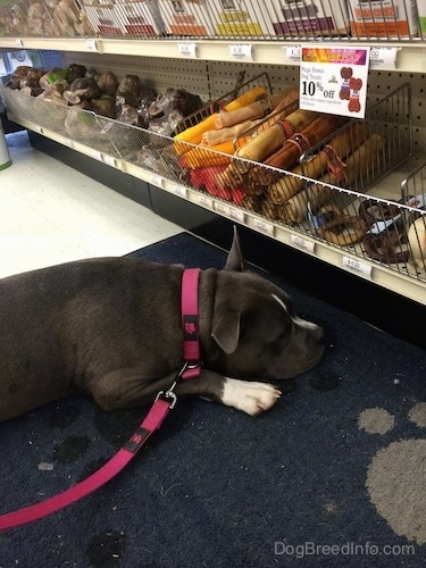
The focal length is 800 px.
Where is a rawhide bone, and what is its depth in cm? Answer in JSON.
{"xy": [325, 191], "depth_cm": 163.7}
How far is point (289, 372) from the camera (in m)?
1.656
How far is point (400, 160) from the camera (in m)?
1.806
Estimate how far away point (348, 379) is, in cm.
165.7
